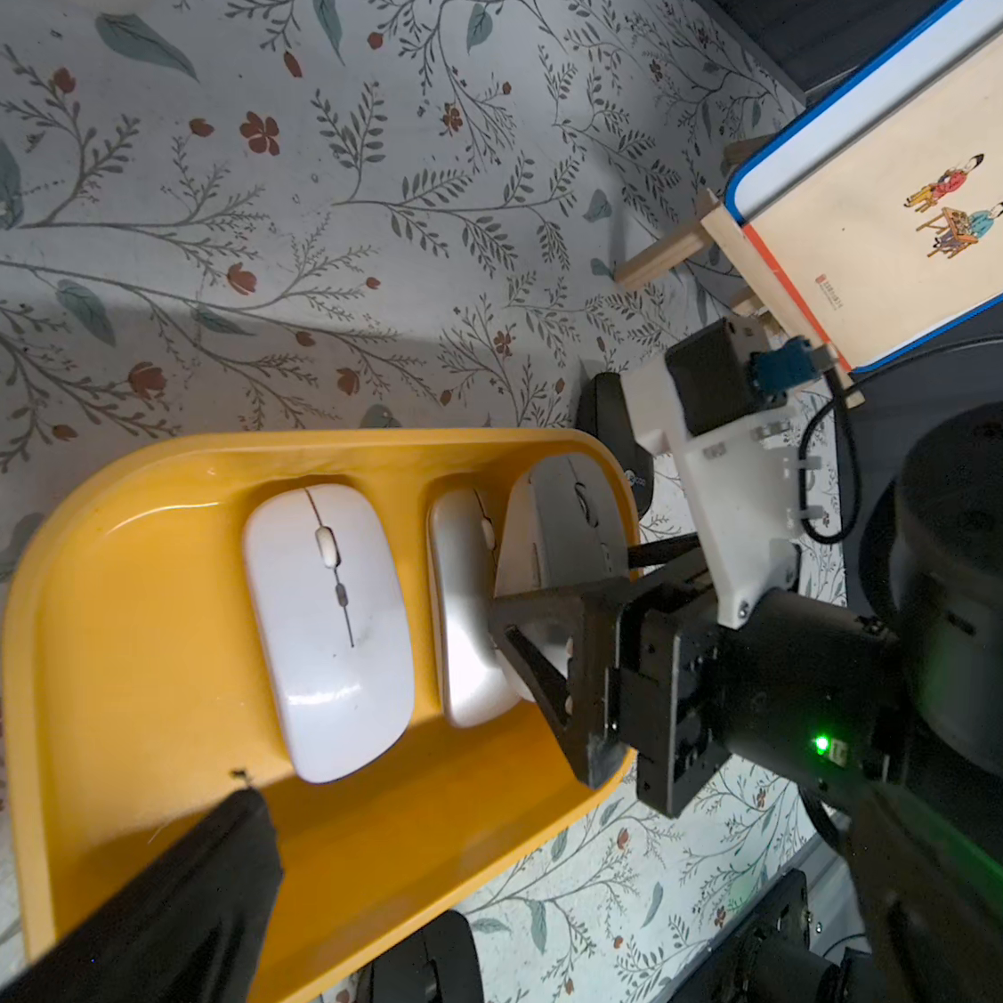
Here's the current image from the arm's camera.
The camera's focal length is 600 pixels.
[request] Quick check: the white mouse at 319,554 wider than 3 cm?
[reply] Yes.
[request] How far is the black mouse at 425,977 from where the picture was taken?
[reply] 25.9 cm.
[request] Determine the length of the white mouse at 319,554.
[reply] 10.7 cm.
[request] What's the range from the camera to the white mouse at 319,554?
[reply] 22.9 cm.
